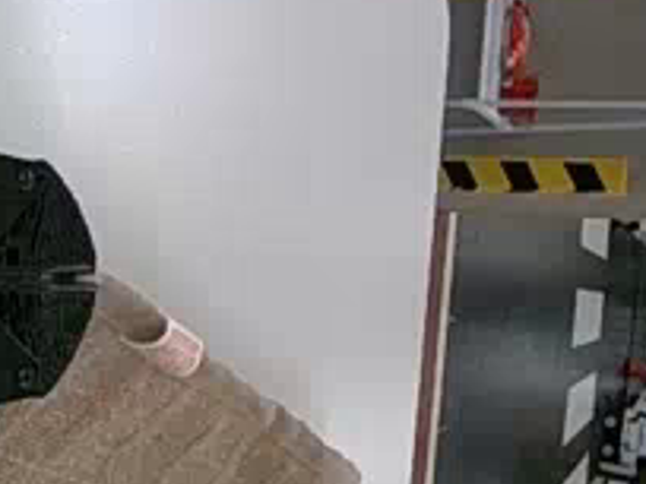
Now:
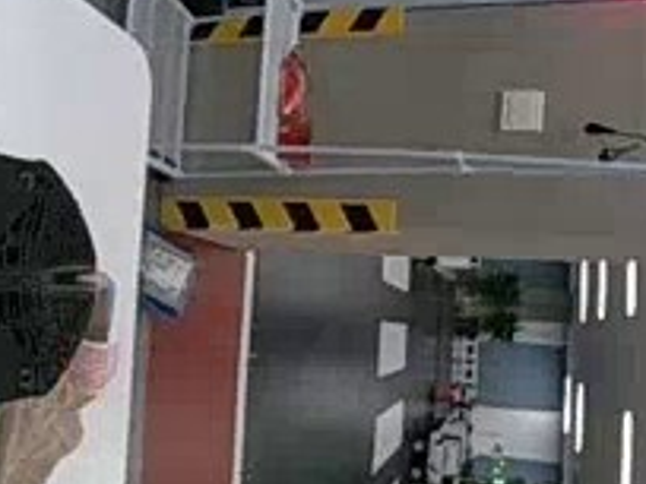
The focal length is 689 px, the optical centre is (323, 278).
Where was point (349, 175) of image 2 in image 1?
[577, 131]
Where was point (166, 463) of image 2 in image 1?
hidden
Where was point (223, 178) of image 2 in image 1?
hidden
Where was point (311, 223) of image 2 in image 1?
[530, 183]
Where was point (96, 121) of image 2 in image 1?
[407, 66]
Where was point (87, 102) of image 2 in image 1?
[401, 46]
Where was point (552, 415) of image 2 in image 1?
out of view
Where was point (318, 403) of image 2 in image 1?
[512, 371]
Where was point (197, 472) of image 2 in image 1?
hidden
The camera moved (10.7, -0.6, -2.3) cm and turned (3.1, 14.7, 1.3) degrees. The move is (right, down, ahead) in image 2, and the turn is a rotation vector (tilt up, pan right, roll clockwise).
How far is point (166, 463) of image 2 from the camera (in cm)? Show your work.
Match in image 1: hidden, so can't triangulate
Depth ≈ 247.8 cm
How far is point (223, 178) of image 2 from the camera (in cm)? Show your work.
Match in image 1: hidden, so can't triangulate
Depth ≈ 221.7 cm
